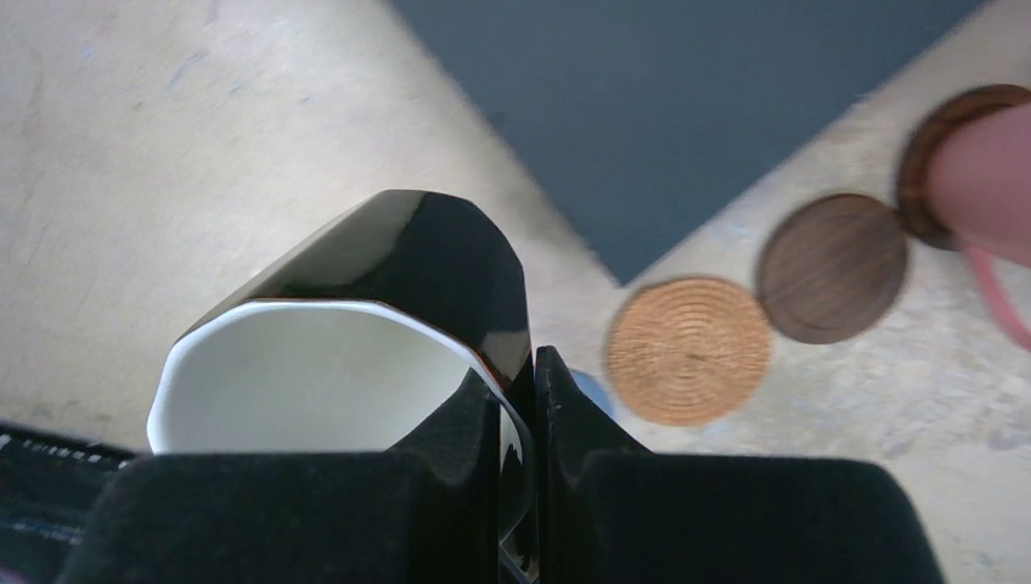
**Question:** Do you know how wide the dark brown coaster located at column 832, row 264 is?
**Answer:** 8.7cm.

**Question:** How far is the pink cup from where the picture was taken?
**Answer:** 24.9cm.

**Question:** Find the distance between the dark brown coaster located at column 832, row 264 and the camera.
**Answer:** 30.2cm.

